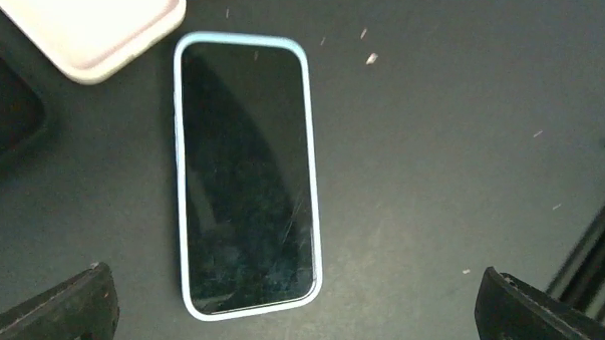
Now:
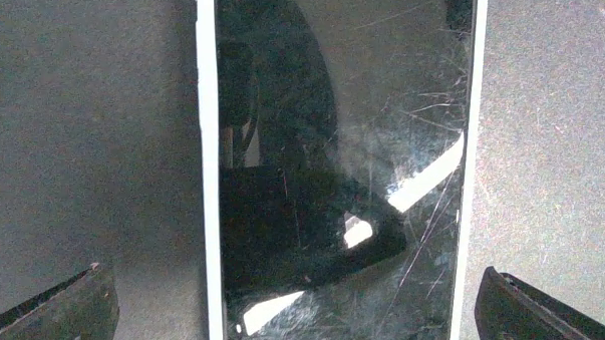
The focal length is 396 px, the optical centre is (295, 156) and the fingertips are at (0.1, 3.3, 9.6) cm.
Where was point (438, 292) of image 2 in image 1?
[305, 248]
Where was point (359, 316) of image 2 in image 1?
[261, 260]
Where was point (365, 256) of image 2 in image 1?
[262, 226]
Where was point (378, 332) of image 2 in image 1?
[273, 270]
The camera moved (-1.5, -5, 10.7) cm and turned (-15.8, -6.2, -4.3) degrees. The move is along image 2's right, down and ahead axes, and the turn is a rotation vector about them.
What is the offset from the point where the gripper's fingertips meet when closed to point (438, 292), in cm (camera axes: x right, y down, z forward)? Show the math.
In image 1: (305, 248)
Lens distortion: small
Corrected for the turn = (305, 248) rotated by (15.8, 6.2, 4.3) degrees = (345, 140)
Parallax in y = 140 - 292 = -152 px
Pixels from centre = 140 - 156 = -16 px
Depth = (focal length * move down - pixels from centre * move ahead) / parallax = (396 * (-5) - (-16) * 10.7) / (-152) = (-1980 - (-171.2)) / (-152) = -1808.8 / (-152) = 11.9 cm
Right of the camera = (x - centre x) * depth / focal length = (438 - 295) * 11.9 / 396 = 4.3 cm
Down from the camera = (y - centre y) * depth / focal length = (292 - 156) * 11.9 / 396 = 4.1 cm
Offset = (right, down, depth) - fingertips = (4.3, 4.1, 11.9) - (0.1, 3.3, 9.6) = (4.2, 0.8, 2.3) cm
If I closed now, would that point be between the fingertips? no
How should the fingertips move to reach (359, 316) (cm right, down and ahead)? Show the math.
In image 1: (261, 260)
Lens distortion: small
Corrected for the turn = (261, 260) rotated by (15.8, 6.2, 4.3) degrees = (301, 147)
Parallax in y = 147 - 316 = -169 px
Pixels from centre = 147 - 156 = -9 px
Depth = (focal length * move down - pixels from centre * move ahead) / parallax = (396 * (-5) - (-9) * 10.7) / (-169) = (-1980 - (-96.3)) / (-169) = -1883.7 / (-169) = 11.1 cm
Right of the camera = (x - centre x) * depth / focal length = (359 - 295) * 11.1 / 396 = 1.8 cm
Down from the camera = (y - centre y) * depth / focal length = (316 - 156) * 11.1 / 396 = 4.5 cm
Offset = (right, down, depth) - fingertips = (1.8, 4.5, 11.1) - (0.1, 3.3, 9.6) = (1.7, 1.2, 1.5) cm
If I closed now, would that point be between the fingertips? maybe
